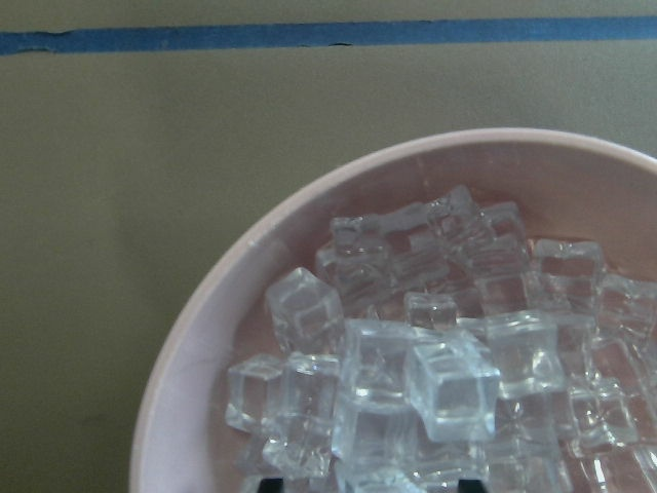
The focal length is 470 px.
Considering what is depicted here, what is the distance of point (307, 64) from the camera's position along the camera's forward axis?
212mm

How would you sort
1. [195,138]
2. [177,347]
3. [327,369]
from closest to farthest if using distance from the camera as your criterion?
[177,347] → [327,369] → [195,138]

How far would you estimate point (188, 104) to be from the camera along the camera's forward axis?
0.211m

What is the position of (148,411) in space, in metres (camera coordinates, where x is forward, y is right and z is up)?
(0.124, -0.047, -0.044)

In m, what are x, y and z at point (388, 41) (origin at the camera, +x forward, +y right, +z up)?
(0.212, 0.026, 0.091)

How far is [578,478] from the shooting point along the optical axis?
0.599 ft

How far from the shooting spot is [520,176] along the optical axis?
0.490 feet

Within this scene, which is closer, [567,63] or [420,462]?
[420,462]

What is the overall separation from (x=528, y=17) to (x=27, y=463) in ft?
1.020

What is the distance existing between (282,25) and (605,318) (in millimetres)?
179

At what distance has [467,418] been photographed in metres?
0.145

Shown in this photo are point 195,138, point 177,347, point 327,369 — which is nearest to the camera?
point 177,347

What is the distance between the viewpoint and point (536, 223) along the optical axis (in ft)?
0.592

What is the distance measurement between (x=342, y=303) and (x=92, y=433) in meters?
0.141

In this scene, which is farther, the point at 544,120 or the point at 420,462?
the point at 544,120

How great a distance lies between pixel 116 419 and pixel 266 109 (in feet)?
0.526

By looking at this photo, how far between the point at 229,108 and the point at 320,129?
0.042 metres

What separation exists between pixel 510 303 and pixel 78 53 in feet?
0.692

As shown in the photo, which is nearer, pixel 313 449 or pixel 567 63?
pixel 313 449

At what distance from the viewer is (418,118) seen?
0.709 feet

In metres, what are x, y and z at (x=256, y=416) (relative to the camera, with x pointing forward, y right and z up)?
(0.176, -0.027, -0.064)

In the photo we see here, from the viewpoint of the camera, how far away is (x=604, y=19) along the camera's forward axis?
0.707ft

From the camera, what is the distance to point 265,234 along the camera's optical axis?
121mm
